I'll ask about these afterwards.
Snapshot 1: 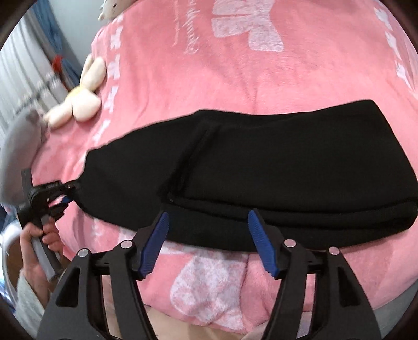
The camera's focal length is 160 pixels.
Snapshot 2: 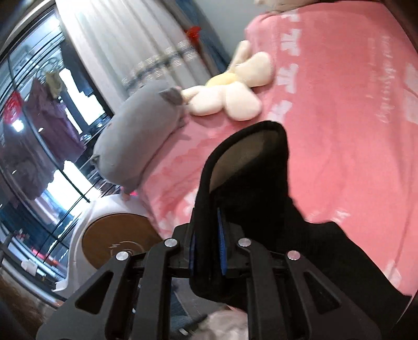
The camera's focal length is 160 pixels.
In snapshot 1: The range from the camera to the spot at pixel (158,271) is 15.1 cm.
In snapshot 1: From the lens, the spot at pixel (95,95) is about 56.9 cm away.
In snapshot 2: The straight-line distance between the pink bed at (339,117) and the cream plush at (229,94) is 42.7 cm.
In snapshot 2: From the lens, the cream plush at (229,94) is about 59.9 cm away.
